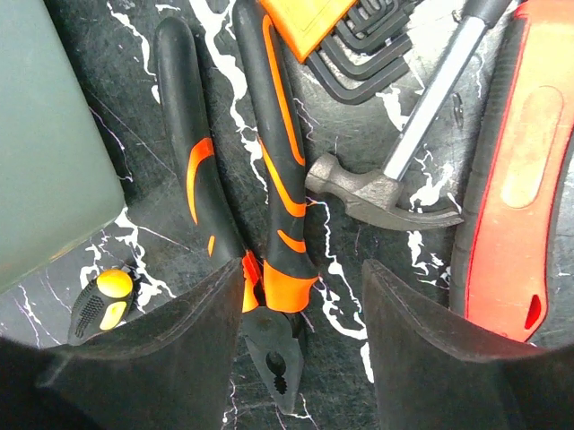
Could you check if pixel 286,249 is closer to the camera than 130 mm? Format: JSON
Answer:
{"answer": false}
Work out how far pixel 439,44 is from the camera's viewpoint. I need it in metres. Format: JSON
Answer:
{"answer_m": 0.15}
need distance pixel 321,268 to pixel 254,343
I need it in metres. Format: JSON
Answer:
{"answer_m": 0.05}
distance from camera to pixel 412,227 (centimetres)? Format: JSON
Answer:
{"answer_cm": 16}
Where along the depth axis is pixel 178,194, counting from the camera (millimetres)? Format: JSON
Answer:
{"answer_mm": 202}
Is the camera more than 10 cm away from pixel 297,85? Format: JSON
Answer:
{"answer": true}
